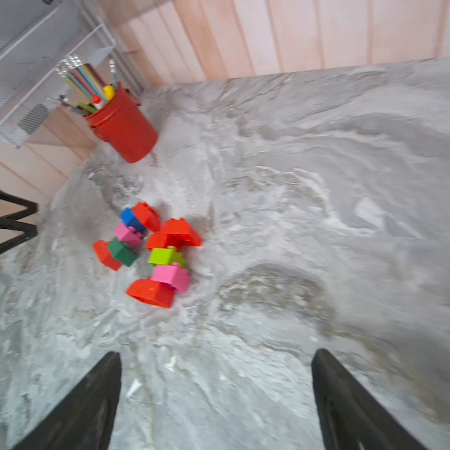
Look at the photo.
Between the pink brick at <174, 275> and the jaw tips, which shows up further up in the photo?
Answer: the pink brick at <174, 275>
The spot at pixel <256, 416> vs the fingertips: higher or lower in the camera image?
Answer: lower
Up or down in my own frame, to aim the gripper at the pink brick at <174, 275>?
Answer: down
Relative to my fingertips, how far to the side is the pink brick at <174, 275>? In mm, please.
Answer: left by 54 mm
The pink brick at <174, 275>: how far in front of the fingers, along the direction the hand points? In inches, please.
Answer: approximately 6.8 in
